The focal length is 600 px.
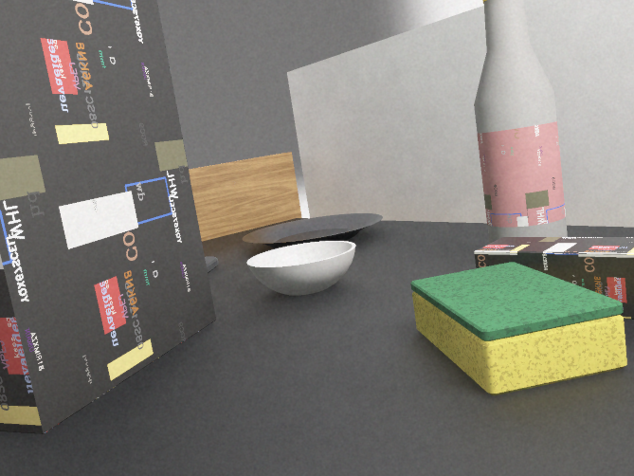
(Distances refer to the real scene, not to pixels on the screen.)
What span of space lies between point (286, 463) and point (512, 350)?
0.378 ft

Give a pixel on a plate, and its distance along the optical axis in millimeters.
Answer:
[313, 229], 848 millimeters

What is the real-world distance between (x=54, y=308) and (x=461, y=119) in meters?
0.58

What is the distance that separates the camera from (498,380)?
0.922 feet

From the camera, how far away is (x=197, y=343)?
0.43m

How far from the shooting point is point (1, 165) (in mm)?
303

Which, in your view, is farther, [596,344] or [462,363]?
[462,363]

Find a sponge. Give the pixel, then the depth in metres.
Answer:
[519, 326], 0.279 metres

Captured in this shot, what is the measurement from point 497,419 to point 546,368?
0.134ft

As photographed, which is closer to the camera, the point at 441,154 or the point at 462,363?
the point at 462,363

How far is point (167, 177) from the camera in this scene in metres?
0.44

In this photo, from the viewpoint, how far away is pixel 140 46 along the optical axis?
16.49 inches

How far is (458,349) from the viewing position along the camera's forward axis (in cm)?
31.4

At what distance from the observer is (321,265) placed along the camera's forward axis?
19.38 inches

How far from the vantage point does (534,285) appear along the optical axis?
33.3 centimetres

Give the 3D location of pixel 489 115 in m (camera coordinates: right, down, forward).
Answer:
(0.132, -0.094, 0.462)

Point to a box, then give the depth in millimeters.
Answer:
(52, 179), 334 millimeters

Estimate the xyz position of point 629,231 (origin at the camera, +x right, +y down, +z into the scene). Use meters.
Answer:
(0.292, -0.006, 0.567)

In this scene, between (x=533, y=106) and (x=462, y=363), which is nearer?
(x=462, y=363)

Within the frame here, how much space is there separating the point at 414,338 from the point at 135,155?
22.2 cm

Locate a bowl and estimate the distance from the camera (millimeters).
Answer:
[306, 272], 492 millimeters
